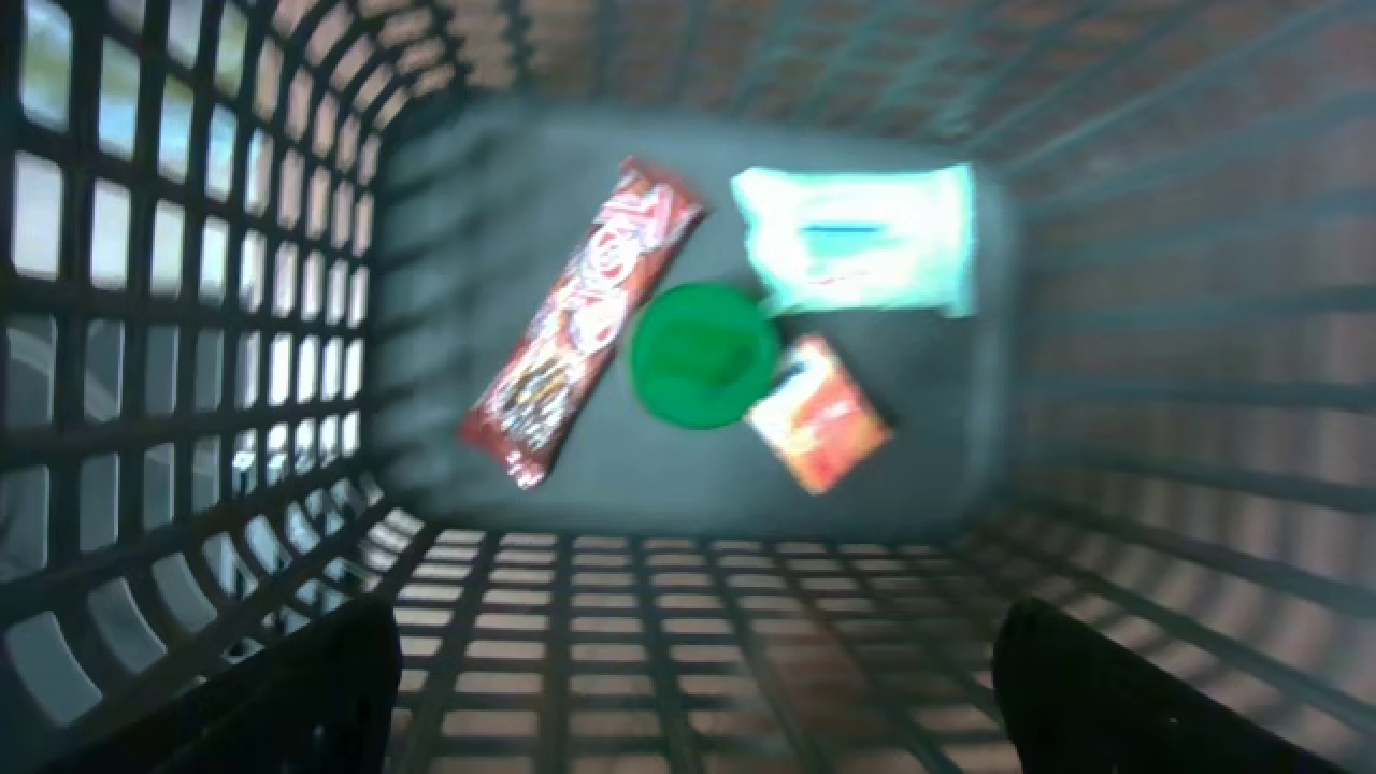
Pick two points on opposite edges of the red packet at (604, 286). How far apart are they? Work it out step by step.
Real size: about 17.7 cm
Opposite edges: (497, 459), (673, 176)
Size in pixels = sqrt((673 - 497)^2 + (459 - 176)^2) = 333 px
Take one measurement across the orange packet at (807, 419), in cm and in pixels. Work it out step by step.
Real size: about 5.5 cm
Opposite edges: (774, 448), (851, 384)
Size in pixels = sqrt((851 - 774)^2 + (448 - 384)^2) = 100 px
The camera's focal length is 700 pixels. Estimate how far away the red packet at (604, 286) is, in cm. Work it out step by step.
Depth = focal length * real size / size in pixels = 700 * 17.7 / 333 = 37.2 cm
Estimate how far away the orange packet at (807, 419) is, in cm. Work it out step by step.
Depth = focal length * real size / size in pixels = 700 * 5.5 / 100 = 38.5 cm
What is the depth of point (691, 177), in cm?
38.6
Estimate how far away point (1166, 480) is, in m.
0.31
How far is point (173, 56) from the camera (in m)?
0.20
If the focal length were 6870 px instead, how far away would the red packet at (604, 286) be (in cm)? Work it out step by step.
Depth = focal length * real size / size in pixels = 6870 * 17.7 / 333 = 365.2 cm
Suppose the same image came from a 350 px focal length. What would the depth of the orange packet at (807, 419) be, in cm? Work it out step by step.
Depth = focal length * real size / size in pixels = 350 * 5.5 / 100 = 19.2 cm
